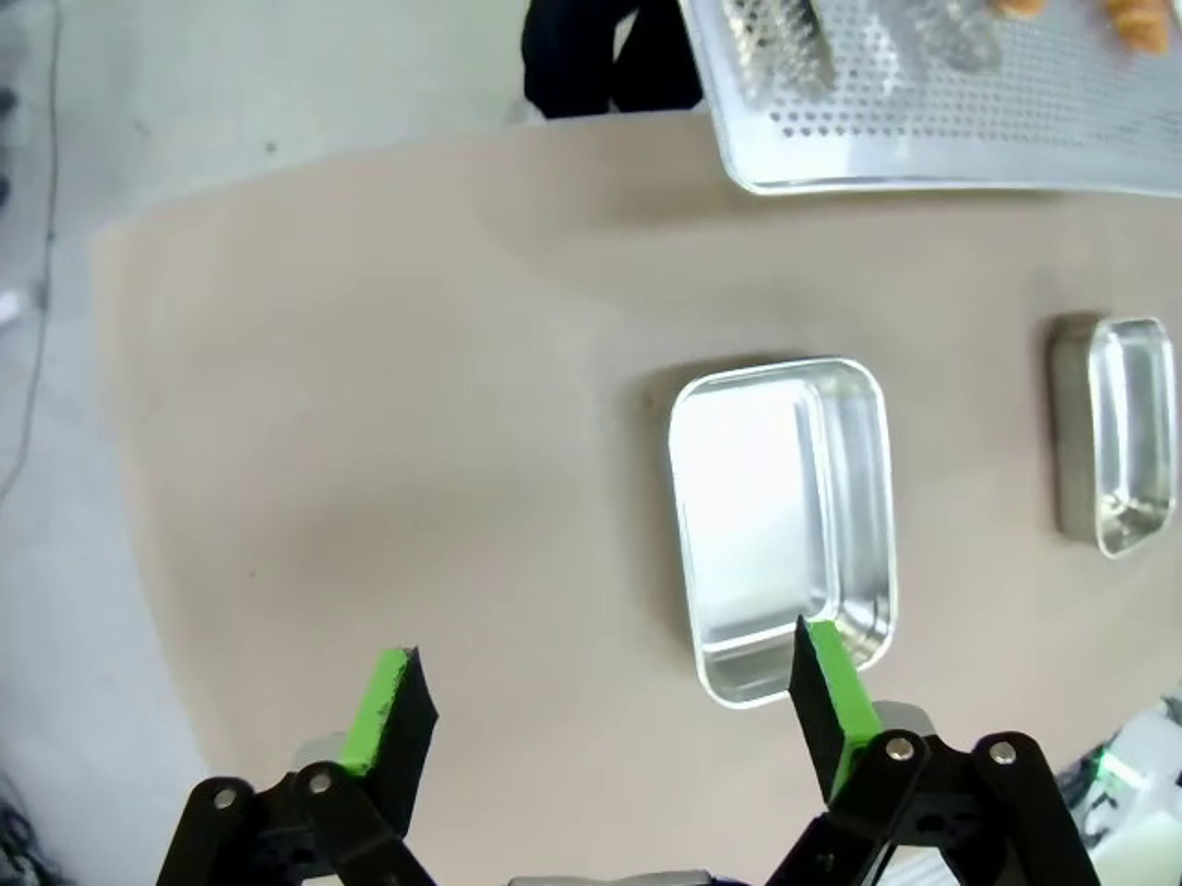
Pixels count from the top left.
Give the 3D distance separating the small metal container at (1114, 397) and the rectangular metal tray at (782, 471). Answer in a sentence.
The real-world distance between the small metal container at (1114, 397) and the rectangular metal tray at (782, 471) is approximately 351 millimetres.

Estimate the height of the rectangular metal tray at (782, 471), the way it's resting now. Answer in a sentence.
The rectangular metal tray at (782, 471) rises 45 millimetres from the table.

